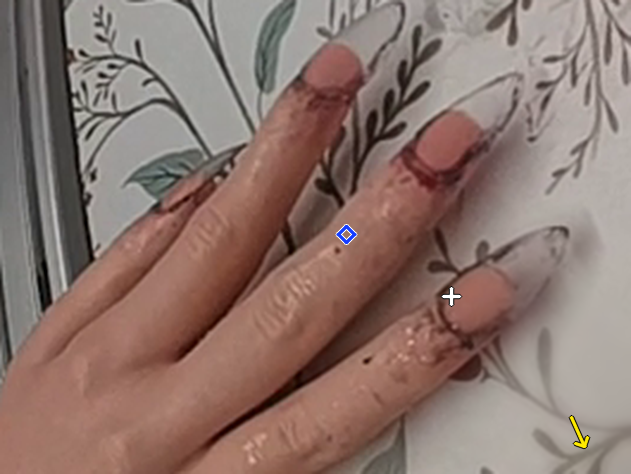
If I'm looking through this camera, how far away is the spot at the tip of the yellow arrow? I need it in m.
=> 0.128 meters.
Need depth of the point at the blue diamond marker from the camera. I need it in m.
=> 0.145 meters.
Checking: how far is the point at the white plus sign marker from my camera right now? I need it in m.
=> 0.134 meters.
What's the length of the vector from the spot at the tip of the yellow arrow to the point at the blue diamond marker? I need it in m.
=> 0.056 meters.
